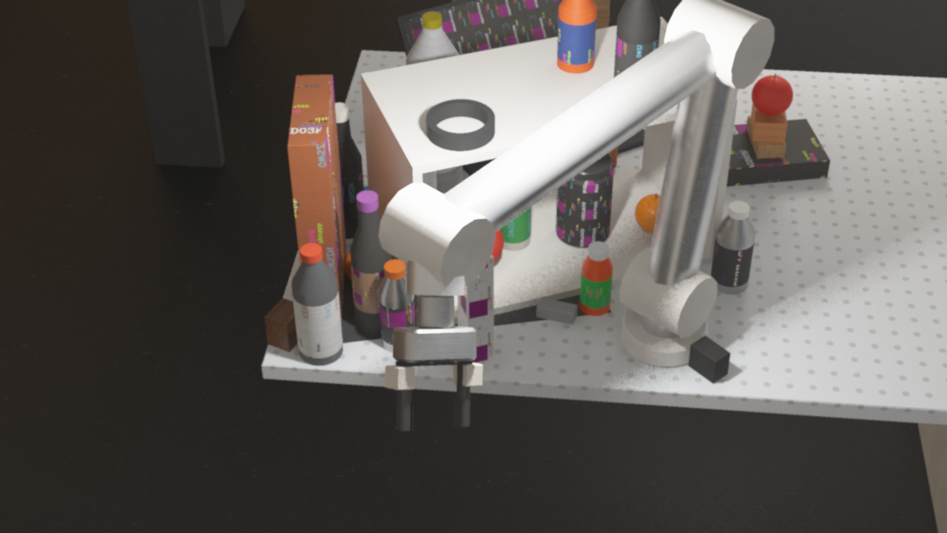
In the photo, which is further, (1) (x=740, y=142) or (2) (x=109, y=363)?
(2) (x=109, y=363)

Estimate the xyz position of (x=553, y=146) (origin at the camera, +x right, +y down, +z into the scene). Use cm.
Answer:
(9.8, -14.6, 176.0)

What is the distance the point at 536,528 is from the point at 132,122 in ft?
6.00

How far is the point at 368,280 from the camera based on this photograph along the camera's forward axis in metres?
2.09

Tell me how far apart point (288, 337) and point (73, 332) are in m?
1.42

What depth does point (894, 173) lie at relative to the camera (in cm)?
246.1

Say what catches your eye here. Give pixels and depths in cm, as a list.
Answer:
- bottle [733, 250]: 216.3 cm

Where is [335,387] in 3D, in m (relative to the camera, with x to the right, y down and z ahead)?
(-0.307, 0.269, 3.213)

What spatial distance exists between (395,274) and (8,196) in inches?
81.48

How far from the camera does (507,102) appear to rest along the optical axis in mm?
2087

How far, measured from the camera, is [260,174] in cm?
384.6

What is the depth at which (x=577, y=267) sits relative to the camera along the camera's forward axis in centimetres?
224.9

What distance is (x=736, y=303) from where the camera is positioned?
2202 millimetres

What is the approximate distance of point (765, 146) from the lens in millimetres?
2420

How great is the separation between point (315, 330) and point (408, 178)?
257 millimetres

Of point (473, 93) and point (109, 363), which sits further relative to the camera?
point (109, 363)

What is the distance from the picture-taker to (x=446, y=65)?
2.17 metres

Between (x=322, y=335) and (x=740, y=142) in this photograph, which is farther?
(x=740, y=142)
